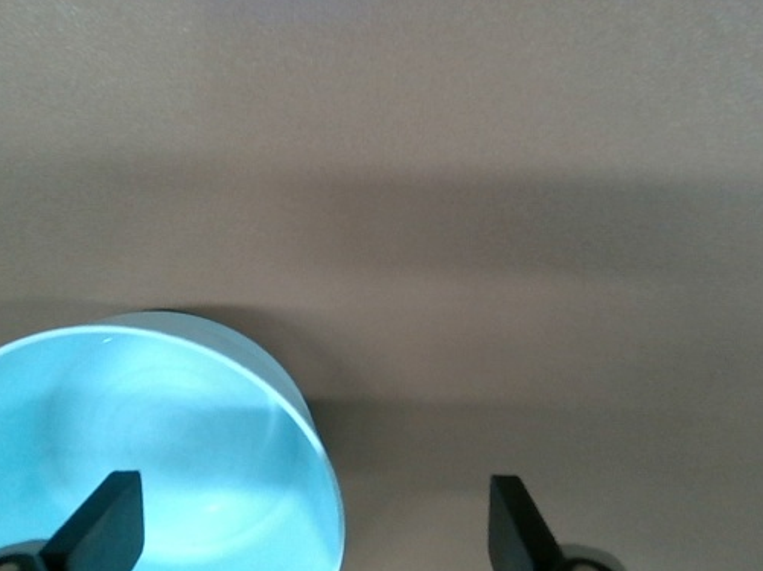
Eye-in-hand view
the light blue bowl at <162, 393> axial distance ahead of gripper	3cm
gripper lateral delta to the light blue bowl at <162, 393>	left: 5cm
